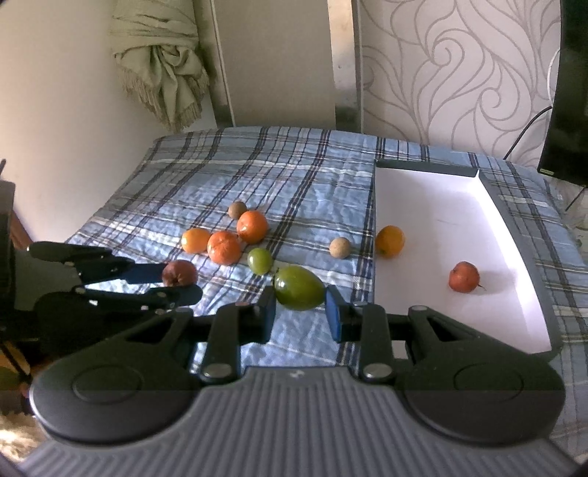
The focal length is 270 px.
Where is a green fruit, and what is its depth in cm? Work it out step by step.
Position in the image: (298, 288)
Edge pixels: (298, 265), (298, 310)
Apparent size = 310 - 265 = 45 px
Actual size: about 2.4 cm
Depth = focal length * actual size / apparent size = 270 * 2.4 / 45 = 14.4 cm
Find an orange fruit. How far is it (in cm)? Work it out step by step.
Position in the image: (390, 237)
Edge pixels: (377, 233), (402, 249)
Apparent size = sqrt((402 - 377)^2 + (249 - 233)^2) = 30 px
Actual size: about 3.1 cm
Depth = focal length * actual size / apparent size = 270 * 3.1 / 30 = 27.9 cm
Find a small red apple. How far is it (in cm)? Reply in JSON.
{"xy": [464, 277], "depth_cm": 22.0}
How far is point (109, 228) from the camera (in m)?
0.391
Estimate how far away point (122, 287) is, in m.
0.278
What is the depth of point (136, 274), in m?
0.206
